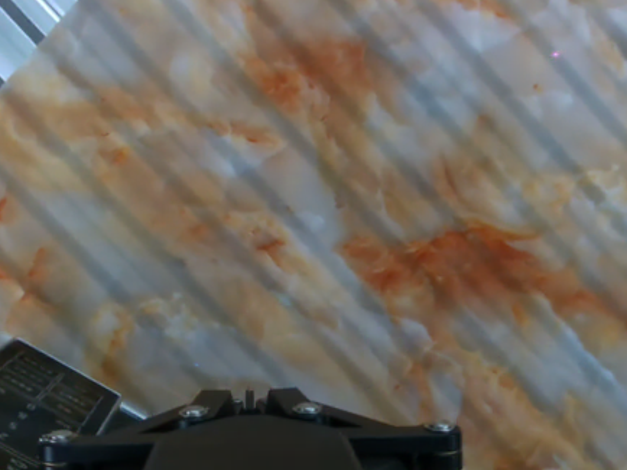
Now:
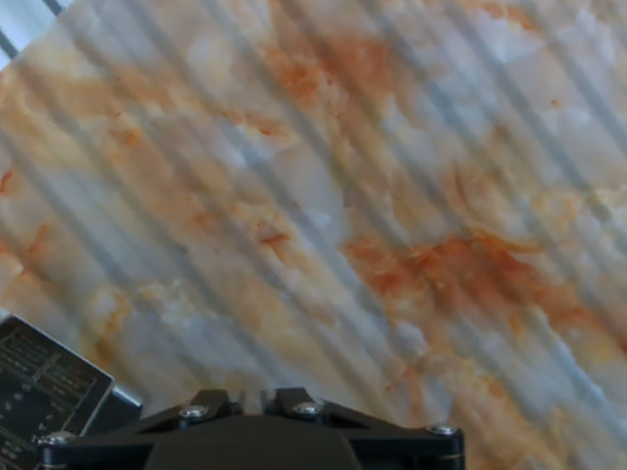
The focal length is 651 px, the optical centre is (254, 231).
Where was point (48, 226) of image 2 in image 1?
[46, 249]
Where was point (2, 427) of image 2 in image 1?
[7, 445]
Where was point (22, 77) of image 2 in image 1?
[9, 105]
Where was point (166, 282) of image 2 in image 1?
[167, 296]
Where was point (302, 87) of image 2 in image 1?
[284, 93]
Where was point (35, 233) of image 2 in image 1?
[33, 257]
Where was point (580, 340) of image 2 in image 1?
[585, 323]
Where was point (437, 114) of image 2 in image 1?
[420, 109]
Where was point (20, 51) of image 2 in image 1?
[6, 80]
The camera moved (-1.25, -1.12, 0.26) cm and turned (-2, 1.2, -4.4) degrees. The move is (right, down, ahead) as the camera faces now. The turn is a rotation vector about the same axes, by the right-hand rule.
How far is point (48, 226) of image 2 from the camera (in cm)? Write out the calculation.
Same point in image 1: (46, 249)
Lens distortion: small
With the camera's turn undone = (46, 249) rotated by (2, -1.2, 4.4) degrees = (31, 210)
Disparity in x = 31 - 48 = -17 px
Pixels from centre = 31 - 254 = -223 px
Depth = (focal length * move right - pixels from centre * move ahead) / disparity = (651 * (-1.25) - (-223) * 0.26) / (-17) = (-813.75 - (-57.98)) / (-17) = -755.77 / (-17) = 44.5 cm
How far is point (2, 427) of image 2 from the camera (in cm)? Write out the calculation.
Same point in image 1: (7, 445)
Lens distortion: small
With the camera's turn undone = (7, 445) rotated by (2, -1.2, 4.4) degrees = (-21, 402)
Disparity in y = 402 - 427 = -25 px
Pixels from centre = 402 - 231 = 171 px
Depth = (focal length * move down - pixels from centre * move ahead) / disparity = (651 * (-1.12) - 171 * 0.26) / (-25) = (-729.12 - 44.46) / (-25) = -773.58 / (-25) = 30.9 cm
